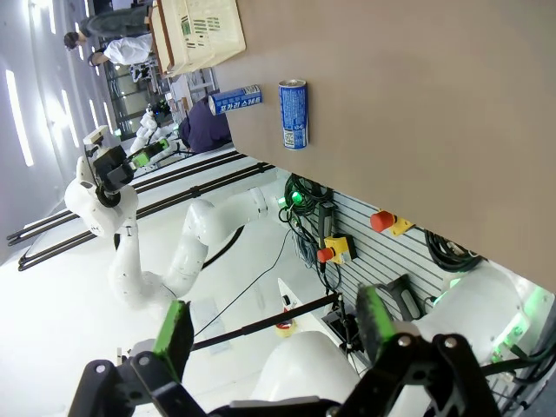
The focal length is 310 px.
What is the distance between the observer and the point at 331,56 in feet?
1.519

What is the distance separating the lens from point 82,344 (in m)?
1.494

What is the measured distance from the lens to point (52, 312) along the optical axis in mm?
1459

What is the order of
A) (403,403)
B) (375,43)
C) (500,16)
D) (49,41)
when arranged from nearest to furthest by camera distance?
1. (500,16)
2. (403,403)
3. (375,43)
4. (49,41)

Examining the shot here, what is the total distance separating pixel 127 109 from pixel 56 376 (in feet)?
23.468

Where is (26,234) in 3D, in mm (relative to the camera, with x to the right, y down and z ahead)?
(-1465, 118, 1419)

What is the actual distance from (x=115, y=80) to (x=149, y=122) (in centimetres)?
549.5

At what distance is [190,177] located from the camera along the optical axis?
68.05 inches

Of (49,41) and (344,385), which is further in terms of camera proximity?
(49,41)

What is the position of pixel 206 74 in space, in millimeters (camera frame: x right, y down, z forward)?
(-1024, -2040, 4163)

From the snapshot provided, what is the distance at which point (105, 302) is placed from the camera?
157.4cm

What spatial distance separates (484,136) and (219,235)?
34.09 inches

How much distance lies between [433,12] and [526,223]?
0.247 metres

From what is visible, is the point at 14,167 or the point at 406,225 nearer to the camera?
the point at 406,225

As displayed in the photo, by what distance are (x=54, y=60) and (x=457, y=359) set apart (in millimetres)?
5571

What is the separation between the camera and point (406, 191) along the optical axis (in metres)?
0.424

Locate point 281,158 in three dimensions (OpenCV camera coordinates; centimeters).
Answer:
(1.1, -14.7, 81.0)

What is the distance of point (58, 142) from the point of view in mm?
3561

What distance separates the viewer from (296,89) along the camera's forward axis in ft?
1.791

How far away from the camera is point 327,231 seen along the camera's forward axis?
94.1 centimetres

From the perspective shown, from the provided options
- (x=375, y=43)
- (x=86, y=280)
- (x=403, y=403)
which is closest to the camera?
(x=403, y=403)

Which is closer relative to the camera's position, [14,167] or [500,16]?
[500,16]

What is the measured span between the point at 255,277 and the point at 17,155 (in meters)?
2.798
